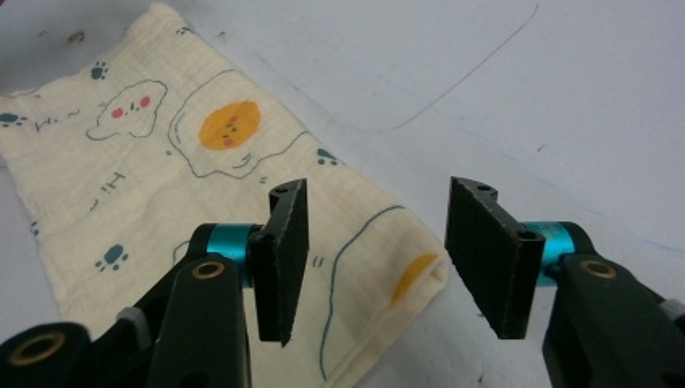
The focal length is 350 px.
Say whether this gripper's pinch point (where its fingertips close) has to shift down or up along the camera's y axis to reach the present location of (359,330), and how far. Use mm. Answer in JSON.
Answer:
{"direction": "down", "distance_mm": 45}

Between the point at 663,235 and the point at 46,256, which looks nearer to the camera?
the point at 663,235

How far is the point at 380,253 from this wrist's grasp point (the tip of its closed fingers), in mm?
34

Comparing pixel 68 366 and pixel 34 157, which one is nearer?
pixel 68 366

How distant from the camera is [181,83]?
0.237 m

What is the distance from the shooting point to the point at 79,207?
7.91 inches

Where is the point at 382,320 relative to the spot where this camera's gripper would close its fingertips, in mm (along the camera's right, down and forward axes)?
(6, 41, 19)

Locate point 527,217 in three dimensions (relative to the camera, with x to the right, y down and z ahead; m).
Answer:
(0.075, 0.010, 0.141)

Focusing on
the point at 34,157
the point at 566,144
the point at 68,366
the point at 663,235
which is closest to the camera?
the point at 68,366

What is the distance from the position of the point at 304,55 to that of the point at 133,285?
16.2 centimetres

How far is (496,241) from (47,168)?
271 mm

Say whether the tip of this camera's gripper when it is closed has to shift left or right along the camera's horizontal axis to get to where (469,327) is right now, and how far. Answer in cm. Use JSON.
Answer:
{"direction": "right", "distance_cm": 3.7}

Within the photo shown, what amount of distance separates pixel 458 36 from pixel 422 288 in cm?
14.8

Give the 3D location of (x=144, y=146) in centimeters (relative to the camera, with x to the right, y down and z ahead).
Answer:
(-12.1, -2.9, 21.5)

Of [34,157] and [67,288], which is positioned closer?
[67,288]

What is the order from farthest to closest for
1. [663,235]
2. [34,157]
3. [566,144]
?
[34,157], [566,144], [663,235]

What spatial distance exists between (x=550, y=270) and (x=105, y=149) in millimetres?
249

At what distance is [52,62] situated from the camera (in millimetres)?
296

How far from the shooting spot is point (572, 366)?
0.061 metres

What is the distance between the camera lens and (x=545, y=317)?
0.122 meters

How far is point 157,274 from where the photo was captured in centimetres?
16.6

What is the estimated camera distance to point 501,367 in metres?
0.118

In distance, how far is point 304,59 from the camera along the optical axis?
0.222m

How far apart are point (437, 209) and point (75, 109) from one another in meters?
0.265

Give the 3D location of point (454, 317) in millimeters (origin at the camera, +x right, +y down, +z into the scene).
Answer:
(41, 46, 129)

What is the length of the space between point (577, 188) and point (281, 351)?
5.33 inches

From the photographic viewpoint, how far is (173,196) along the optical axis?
18.9 cm
